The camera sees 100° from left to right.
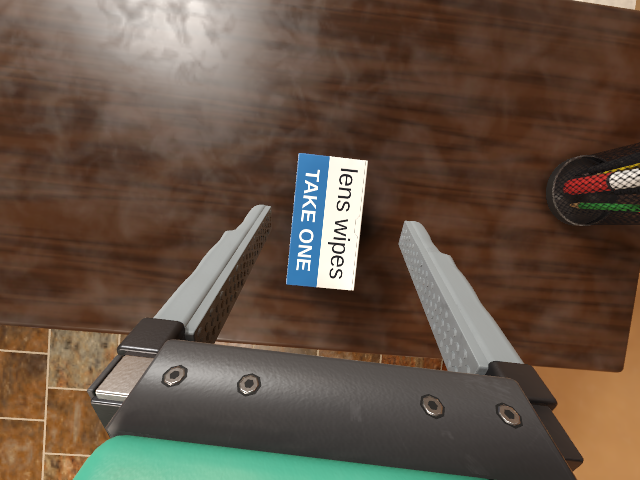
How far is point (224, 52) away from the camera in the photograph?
29.3 centimetres

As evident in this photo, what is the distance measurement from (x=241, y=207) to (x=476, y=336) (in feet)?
0.877

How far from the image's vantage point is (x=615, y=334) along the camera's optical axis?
1.095 ft

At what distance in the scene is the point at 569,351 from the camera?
1.089 ft

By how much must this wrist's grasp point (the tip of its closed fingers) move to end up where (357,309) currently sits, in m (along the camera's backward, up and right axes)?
(-0.149, -0.091, 0.034)

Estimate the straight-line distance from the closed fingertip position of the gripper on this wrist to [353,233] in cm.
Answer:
6.0

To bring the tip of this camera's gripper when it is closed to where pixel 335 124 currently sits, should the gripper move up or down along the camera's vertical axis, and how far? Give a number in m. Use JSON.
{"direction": "up", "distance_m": 0.121}

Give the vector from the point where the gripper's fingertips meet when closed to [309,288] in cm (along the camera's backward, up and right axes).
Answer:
(-14.4, -6.6, -2.2)

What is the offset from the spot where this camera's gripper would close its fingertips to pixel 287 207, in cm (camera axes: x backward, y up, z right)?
(-13.8, 2.8, -4.7)

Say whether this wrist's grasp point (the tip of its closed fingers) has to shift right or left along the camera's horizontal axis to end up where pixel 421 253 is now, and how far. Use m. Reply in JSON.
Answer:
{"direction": "right", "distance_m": 0.039}

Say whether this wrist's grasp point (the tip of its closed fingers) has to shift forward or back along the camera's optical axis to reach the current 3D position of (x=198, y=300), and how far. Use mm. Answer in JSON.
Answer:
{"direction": "back", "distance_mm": 81}

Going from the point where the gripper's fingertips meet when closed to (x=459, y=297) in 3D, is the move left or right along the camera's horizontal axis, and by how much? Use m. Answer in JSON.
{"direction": "right", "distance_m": 0.042}

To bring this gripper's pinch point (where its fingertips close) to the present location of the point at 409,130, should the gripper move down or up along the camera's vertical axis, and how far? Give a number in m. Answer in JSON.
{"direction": "up", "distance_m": 0.116}

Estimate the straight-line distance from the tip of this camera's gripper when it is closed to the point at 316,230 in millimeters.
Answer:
57

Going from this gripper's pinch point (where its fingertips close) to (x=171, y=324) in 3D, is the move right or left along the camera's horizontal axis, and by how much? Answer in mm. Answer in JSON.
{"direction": "left", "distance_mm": 51}

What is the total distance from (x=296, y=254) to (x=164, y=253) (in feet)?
0.571

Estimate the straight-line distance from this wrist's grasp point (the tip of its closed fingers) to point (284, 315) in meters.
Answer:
0.182

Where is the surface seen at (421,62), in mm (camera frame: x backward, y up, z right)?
(-303, 201, 115)

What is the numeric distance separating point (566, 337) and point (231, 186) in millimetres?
443

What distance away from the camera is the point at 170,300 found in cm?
8.6
